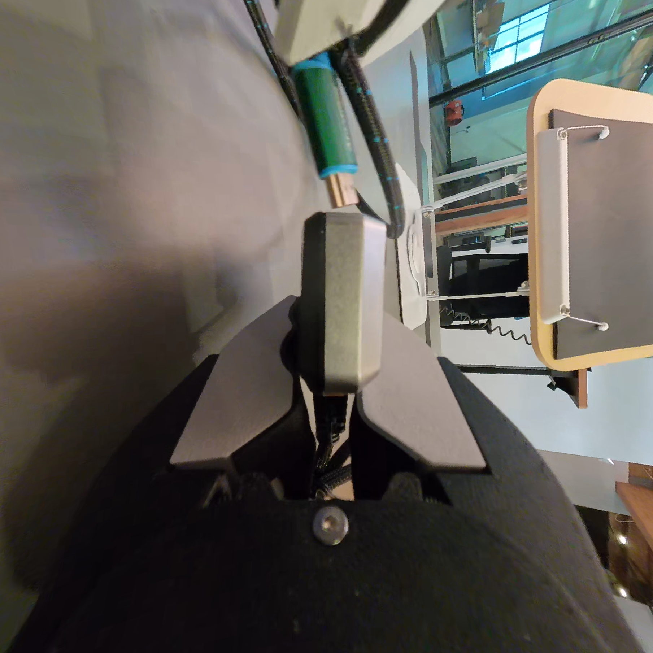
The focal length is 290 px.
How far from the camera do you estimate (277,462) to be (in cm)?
7.0

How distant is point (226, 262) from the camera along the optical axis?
134 millimetres

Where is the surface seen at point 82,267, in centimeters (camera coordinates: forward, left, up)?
(8.6, 7.2, 1.7)

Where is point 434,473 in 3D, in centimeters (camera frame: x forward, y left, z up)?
(6.2, -2.3, -3.1)

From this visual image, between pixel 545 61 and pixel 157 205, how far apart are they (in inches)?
79.26

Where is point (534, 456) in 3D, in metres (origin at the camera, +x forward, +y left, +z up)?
(0.064, -0.047, -0.029)

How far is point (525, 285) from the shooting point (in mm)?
357

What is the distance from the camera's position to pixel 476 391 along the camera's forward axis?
0.080 metres

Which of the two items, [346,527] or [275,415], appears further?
[275,415]

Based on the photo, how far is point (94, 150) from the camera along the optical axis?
0.295ft

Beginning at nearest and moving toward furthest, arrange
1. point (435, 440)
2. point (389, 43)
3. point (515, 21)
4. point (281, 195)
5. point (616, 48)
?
point (435, 440) < point (389, 43) < point (281, 195) < point (616, 48) < point (515, 21)

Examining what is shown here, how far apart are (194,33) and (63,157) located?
3.43 inches

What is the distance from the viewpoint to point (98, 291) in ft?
0.295

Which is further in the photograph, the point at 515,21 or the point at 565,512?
the point at 515,21

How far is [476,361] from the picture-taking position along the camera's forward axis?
4327mm

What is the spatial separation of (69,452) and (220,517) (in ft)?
0.205

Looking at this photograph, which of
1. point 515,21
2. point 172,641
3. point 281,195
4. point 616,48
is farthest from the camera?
point 515,21

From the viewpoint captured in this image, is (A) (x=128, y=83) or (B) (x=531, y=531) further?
(A) (x=128, y=83)

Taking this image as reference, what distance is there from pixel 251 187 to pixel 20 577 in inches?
6.20

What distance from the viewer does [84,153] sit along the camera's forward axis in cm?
8.8

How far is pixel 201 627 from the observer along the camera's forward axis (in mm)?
39

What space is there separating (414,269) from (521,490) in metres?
0.402

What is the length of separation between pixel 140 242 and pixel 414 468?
0.109 metres
